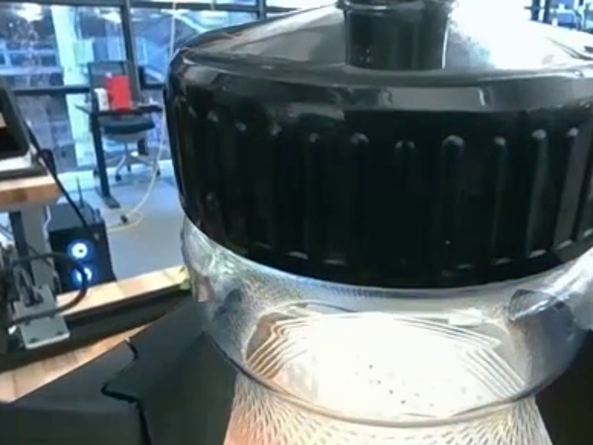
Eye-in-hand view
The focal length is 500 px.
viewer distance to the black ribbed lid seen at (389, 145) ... 5.3 cm.
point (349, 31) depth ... 6.3 cm.
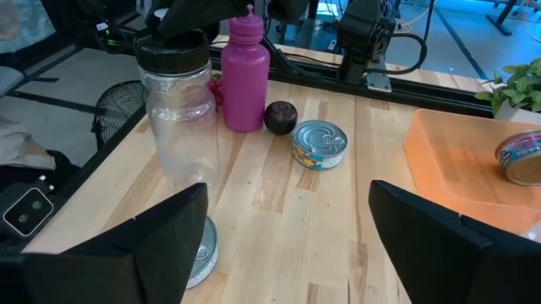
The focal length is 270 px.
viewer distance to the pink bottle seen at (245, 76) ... 39.9 cm.
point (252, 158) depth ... 43.1 cm.
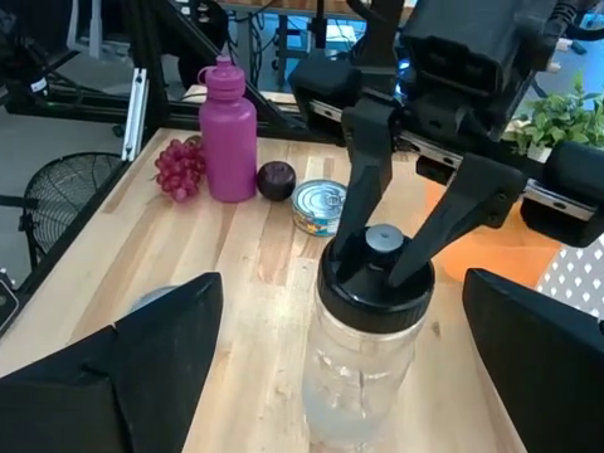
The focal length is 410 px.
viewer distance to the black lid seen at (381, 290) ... 21.7 cm.
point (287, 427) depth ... 36.2 cm.
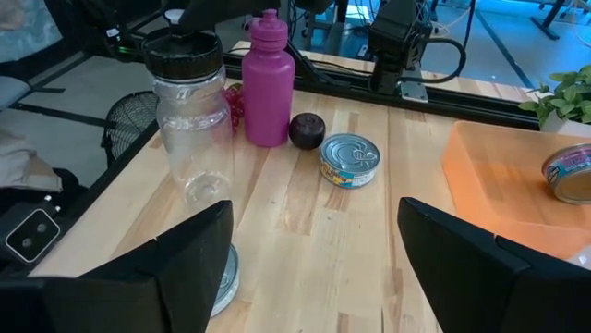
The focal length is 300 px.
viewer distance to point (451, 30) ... 326.5 cm.
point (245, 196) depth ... 40.1 cm.
